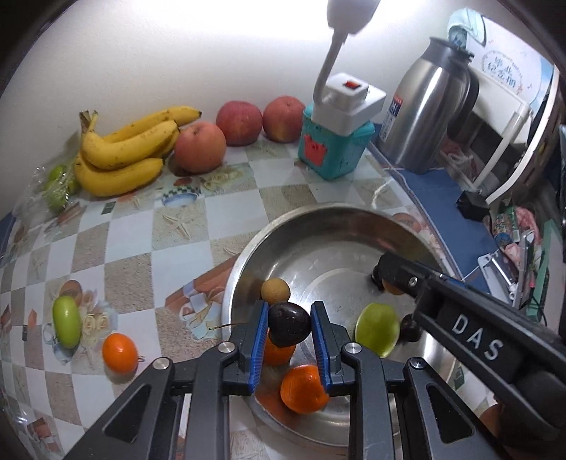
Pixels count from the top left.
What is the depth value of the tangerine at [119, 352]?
12.3 cm
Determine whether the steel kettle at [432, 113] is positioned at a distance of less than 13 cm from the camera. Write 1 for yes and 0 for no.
0
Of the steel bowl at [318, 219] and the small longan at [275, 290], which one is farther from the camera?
the steel bowl
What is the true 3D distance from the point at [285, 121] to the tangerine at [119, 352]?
35.3 cm
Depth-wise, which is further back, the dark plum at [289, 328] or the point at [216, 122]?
the point at [216, 122]
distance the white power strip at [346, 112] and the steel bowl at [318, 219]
11.8 cm
